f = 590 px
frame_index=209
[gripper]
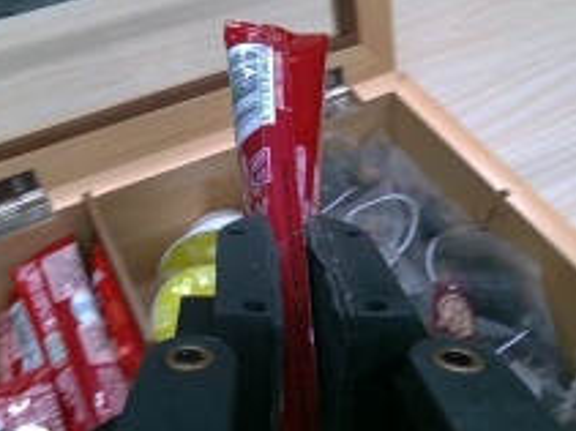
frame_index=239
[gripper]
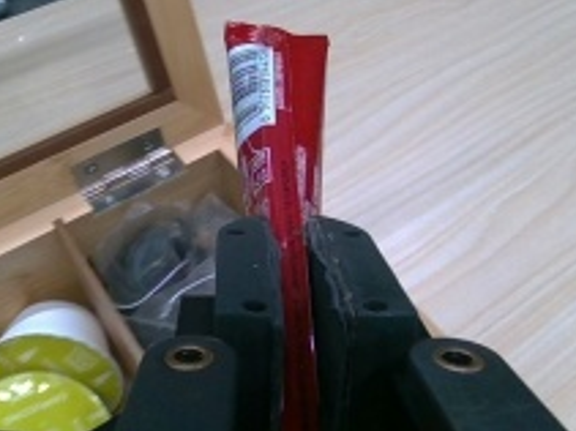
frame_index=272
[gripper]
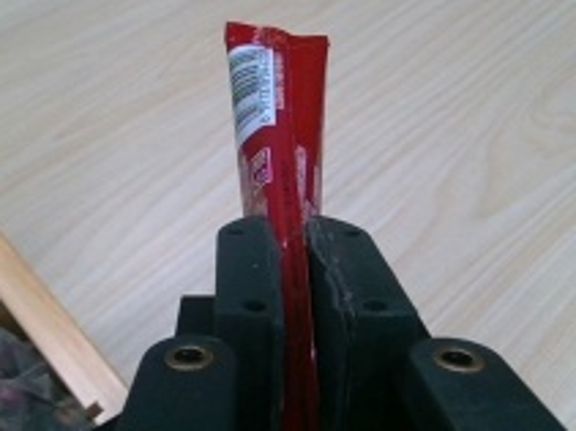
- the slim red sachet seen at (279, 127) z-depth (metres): 0.123
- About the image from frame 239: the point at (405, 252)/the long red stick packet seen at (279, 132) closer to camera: long red stick packet seen at (279, 132)
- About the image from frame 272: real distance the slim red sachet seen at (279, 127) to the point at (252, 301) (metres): 0.052
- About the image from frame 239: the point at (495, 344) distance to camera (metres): 0.264
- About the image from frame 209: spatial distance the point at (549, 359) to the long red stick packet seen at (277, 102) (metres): 0.145
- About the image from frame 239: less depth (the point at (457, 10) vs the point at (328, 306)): point at (328, 306)
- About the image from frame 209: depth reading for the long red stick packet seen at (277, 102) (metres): 0.129
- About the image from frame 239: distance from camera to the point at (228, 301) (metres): 0.079
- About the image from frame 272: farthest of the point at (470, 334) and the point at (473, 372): point at (470, 334)
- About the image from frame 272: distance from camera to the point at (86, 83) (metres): 0.348
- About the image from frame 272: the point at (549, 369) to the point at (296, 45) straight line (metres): 0.172
